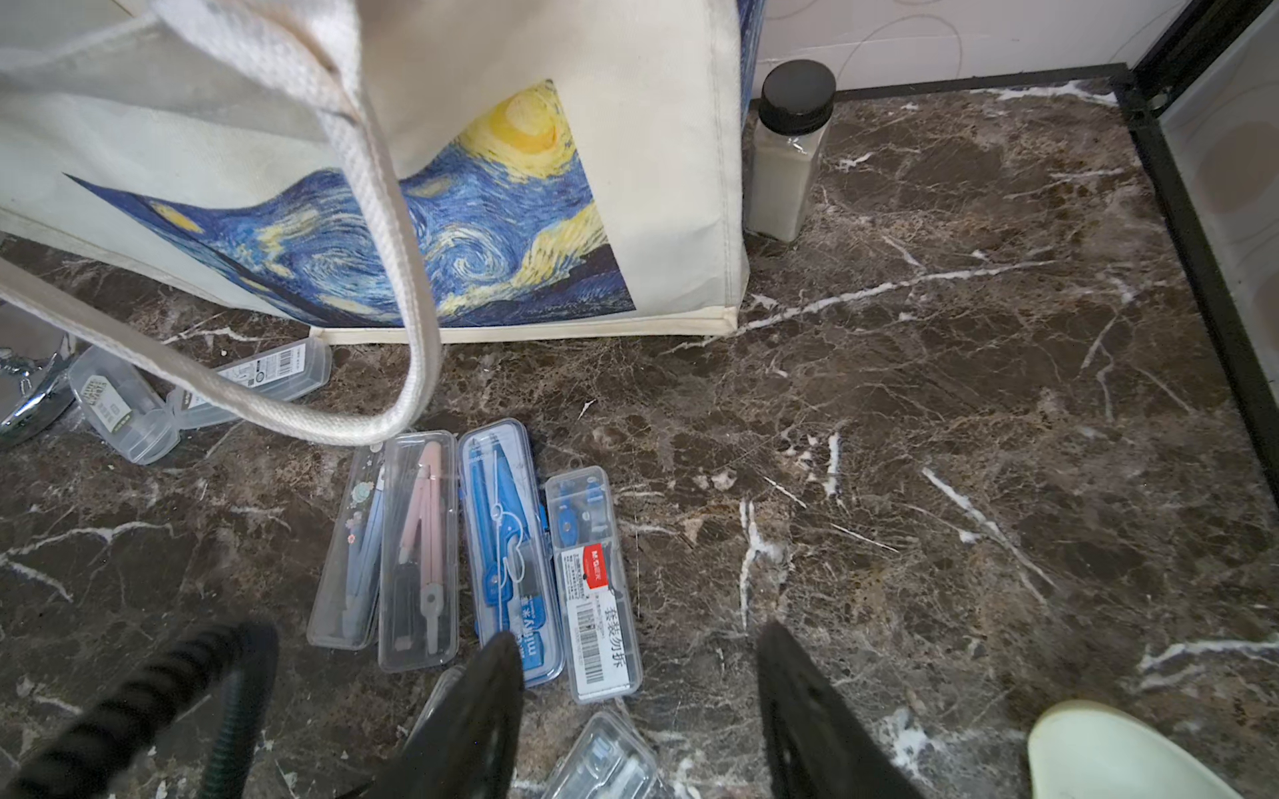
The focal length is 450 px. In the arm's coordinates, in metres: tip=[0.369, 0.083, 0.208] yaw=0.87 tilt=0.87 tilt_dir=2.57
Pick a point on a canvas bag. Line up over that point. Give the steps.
Canvas bag: at (622, 172)
Going straight down, the gripper lands at: (686, 615)
Error right in the picture: about -0.012 m
Error up in the picture: about 0.159 m
Picture right, in the arm's axes = (cos(yaw), sin(yaw)) = (cos(0.87), sin(0.87)) = (0.645, 0.764)
Picture up, in the arm's axes = (-sin(yaw), cos(yaw)) = (-0.764, 0.645)
Move = error right * picture right + error up * picture up = -0.012 * (0.645, 0.764) + 0.159 * (-0.764, 0.645) = (-0.129, 0.093) m
Goal = tip + move = (0.369, 0.083) + (-0.129, 0.093) = (0.240, 0.176) m
Length of the move = sqrt((-0.129)^2 + 0.093^2) = 0.159 m
Lined up before the move (within 0.02 m)? 0.159 >= 0.02, so no
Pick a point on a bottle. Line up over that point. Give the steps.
Bottle: at (789, 153)
Going straight down, the gripper lands at: (686, 615)
Error right in the picture: about 0.076 m
Error up in the picture: about 0.245 m
Picture right, in the arm's axes = (cos(yaw), sin(yaw)) = (cos(0.87), sin(0.87)) = (0.645, 0.764)
Picture up, in the arm's axes = (-sin(yaw), cos(yaw)) = (-0.764, 0.645)
Move = error right * picture right + error up * picture up = 0.076 * (0.645, 0.764) + 0.245 * (-0.764, 0.645) = (-0.138, 0.216) m
Goal = tip + move = (0.369, 0.083) + (-0.138, 0.216) = (0.231, 0.299) m
Length of the move = sqrt((-0.138)^2 + 0.216^2) = 0.256 m
Lined up before the move (within 0.02 m)? 0.256 >= 0.02, so no
